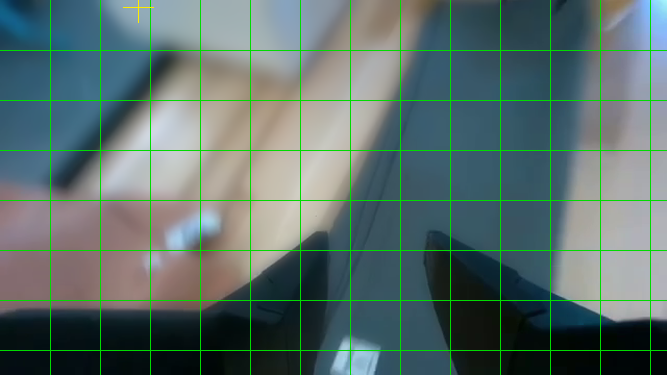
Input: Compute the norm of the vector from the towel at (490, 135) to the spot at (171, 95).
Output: The distance is about 39.8 cm.
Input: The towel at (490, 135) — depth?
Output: Estimated at 33.9 cm.
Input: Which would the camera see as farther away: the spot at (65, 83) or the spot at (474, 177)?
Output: Looks like the spot at (65, 83).
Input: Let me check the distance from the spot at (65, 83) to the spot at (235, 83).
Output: Straight line: 175.1 cm.
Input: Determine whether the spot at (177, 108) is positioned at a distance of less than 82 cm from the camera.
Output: yes
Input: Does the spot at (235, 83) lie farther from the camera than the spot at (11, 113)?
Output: no
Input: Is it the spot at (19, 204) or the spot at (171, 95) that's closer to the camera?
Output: That's the spot at (19, 204).
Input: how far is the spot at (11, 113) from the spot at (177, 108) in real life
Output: It's about 181.0 cm.
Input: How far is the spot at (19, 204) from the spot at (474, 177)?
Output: Just about 46.3 cm.
